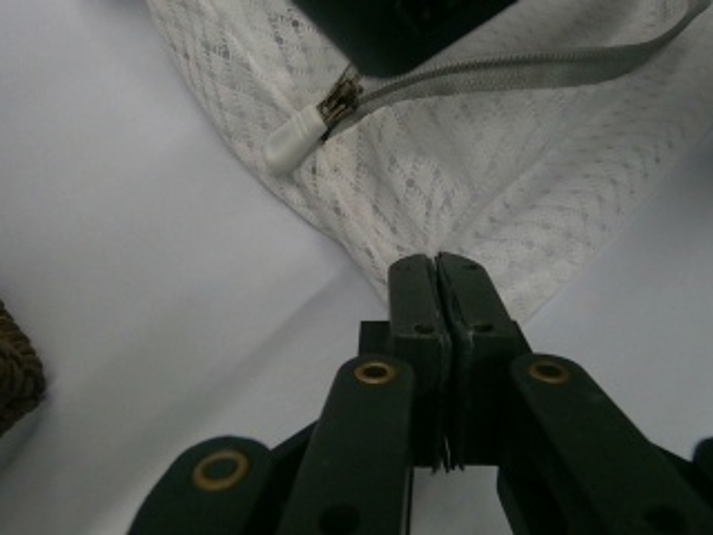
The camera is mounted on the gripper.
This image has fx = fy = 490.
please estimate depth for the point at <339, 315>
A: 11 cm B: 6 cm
A
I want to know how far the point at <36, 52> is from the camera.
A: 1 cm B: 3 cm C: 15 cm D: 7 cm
C
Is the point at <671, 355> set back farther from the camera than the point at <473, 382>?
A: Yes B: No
A
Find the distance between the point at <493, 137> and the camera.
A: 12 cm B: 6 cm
A
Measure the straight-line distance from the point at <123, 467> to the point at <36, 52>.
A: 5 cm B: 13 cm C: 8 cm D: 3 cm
B
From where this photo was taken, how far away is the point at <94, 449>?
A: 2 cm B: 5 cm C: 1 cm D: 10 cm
D
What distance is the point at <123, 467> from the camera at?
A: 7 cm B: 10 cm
B
